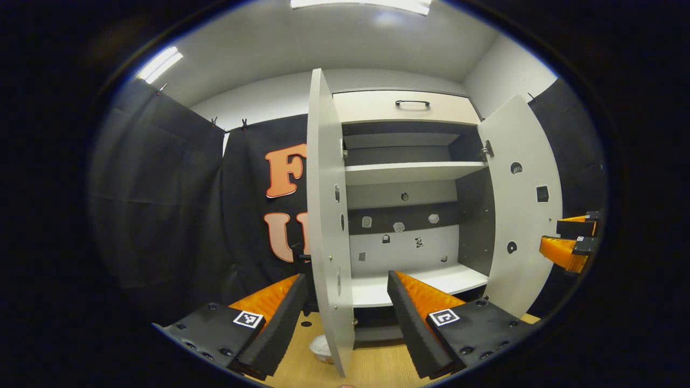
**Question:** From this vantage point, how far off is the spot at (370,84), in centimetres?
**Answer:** About 137 centimetres

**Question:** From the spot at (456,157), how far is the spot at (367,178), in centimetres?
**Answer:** About 43 centimetres

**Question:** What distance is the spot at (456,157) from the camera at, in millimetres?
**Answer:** About 622 millimetres

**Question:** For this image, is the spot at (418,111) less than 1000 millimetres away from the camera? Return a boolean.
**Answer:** True

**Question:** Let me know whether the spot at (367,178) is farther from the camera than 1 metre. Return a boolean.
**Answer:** False

